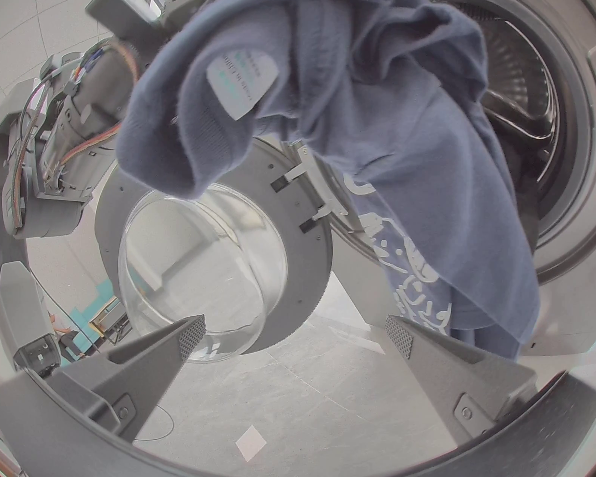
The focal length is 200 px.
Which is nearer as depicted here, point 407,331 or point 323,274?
point 407,331

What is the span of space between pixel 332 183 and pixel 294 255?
0.424 ft

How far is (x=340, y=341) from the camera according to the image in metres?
0.567

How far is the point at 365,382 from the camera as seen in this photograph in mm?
421

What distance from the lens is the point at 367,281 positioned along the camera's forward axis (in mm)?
398

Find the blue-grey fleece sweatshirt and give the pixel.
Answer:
(410, 119)

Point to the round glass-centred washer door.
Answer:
[305,246]

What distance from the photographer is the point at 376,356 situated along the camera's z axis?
0.464m

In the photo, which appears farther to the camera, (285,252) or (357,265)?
(357,265)

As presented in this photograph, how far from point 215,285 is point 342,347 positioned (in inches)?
17.09

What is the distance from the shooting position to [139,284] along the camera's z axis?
0.996 ft

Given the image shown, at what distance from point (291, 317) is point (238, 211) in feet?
0.727

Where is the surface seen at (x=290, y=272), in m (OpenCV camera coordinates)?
(-0.013, 0.056, 0.325)

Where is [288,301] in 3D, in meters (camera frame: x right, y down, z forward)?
(-0.017, 0.115, 0.348)

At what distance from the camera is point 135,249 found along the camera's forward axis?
0.913 feet

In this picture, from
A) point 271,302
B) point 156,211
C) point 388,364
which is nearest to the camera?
point 156,211

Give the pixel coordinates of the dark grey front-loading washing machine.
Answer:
(591,177)

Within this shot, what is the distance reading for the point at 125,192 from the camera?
9.50 inches

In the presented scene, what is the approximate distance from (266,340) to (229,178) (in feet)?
1.045

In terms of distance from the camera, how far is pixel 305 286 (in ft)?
1.109
